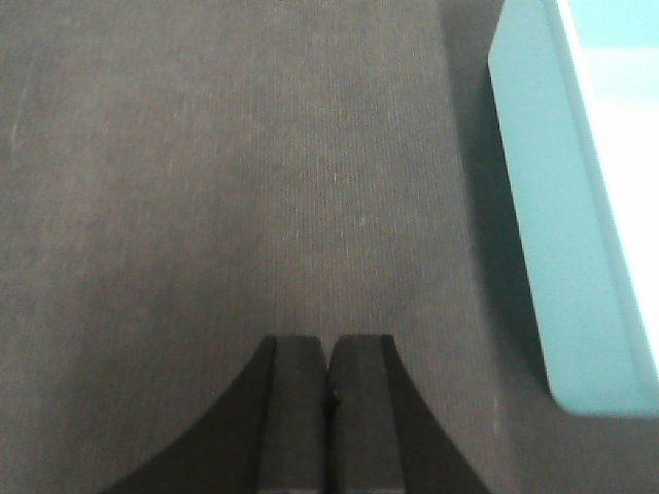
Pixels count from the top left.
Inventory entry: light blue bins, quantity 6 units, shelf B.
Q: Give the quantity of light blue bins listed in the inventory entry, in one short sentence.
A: The entry lists 6 units.
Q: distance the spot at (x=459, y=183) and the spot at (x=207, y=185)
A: Looks like 5.8 inches.
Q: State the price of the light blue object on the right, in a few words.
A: Can't tell from the photo.
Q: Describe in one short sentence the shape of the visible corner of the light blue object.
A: The visible corner is rounded.
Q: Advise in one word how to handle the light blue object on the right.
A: Gently
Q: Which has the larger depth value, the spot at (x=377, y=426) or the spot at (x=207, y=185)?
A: Farther: the spot at (x=207, y=185)
